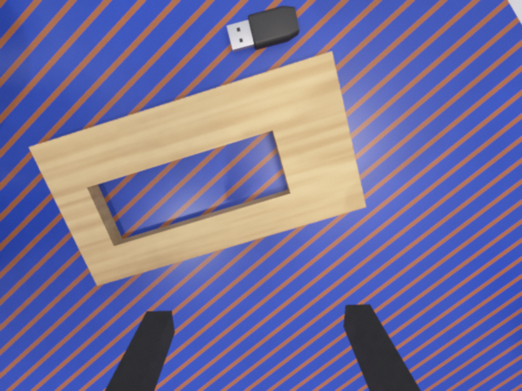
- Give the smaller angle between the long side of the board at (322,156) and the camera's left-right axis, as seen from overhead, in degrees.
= 17
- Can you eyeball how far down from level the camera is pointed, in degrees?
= 77
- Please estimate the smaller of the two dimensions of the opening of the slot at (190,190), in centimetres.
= 4
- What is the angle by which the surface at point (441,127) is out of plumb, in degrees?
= 90
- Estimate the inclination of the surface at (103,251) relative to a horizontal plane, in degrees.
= 0
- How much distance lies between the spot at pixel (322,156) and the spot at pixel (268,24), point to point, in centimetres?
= 7
